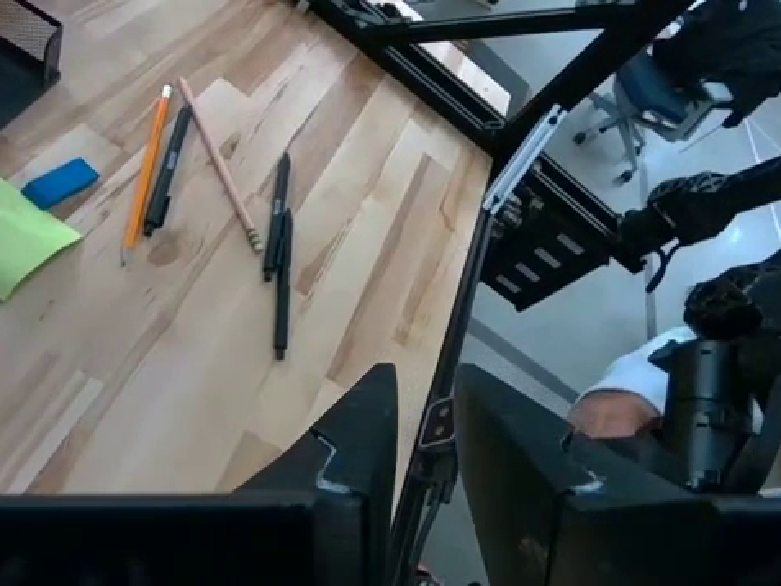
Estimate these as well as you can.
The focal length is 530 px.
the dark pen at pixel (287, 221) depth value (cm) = 46.7
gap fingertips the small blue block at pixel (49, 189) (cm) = 36.7
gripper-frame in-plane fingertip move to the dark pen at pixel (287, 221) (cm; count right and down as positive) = [-9.9, 4.0]
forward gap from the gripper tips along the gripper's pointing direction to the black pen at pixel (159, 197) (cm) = 31.4
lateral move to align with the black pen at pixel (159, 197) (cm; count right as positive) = -18.7
